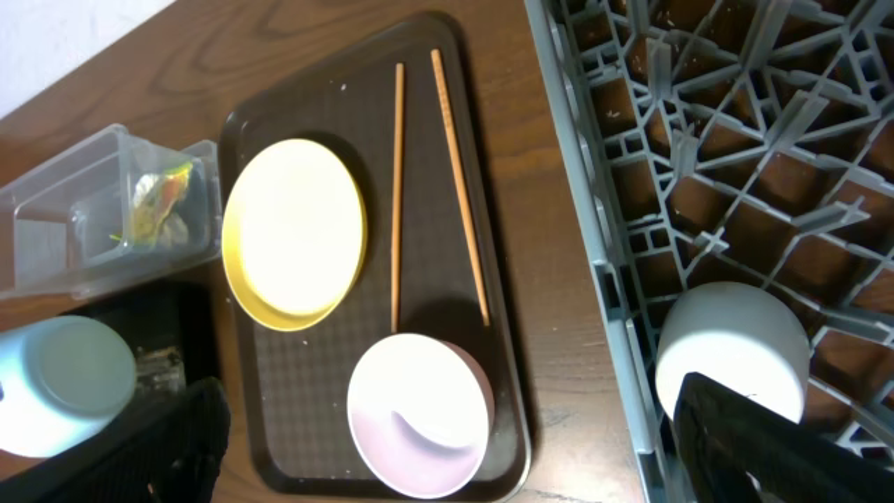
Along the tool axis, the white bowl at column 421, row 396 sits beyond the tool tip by 22 cm.
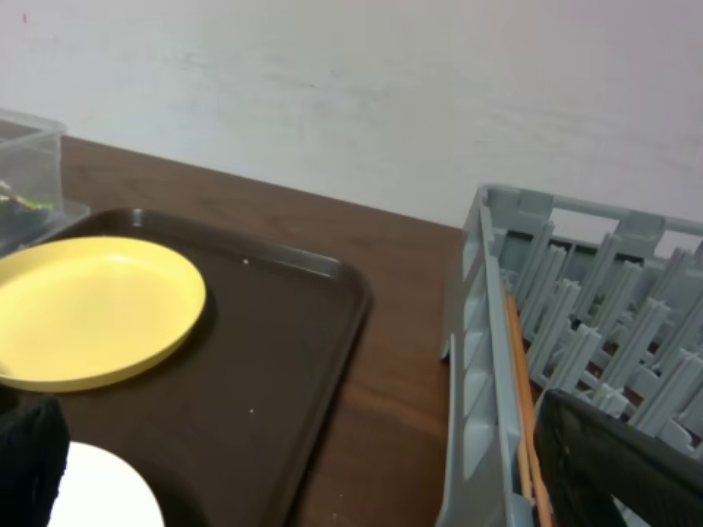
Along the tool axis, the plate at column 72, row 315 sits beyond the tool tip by 25 cm.
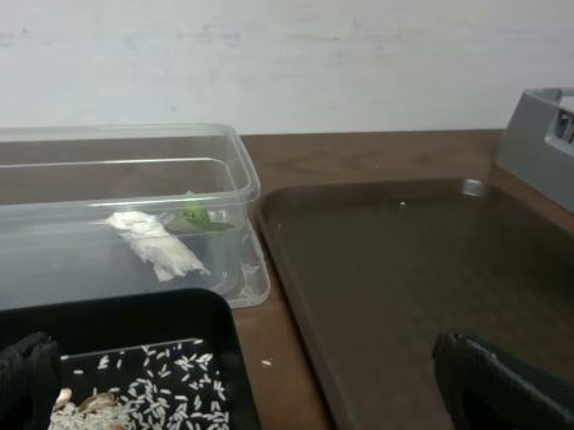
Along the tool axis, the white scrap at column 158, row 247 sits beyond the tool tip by 18 cm.
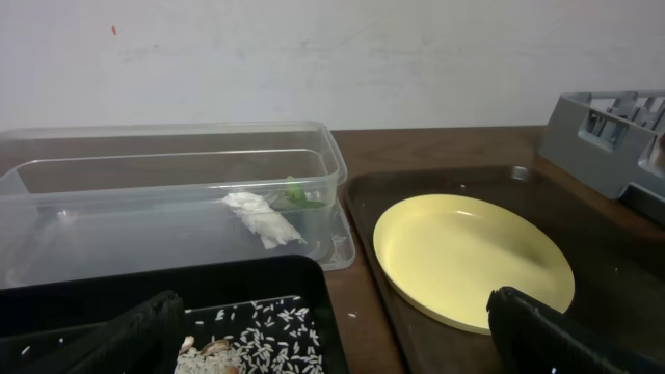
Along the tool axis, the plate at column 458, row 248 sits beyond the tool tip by 22 cm.
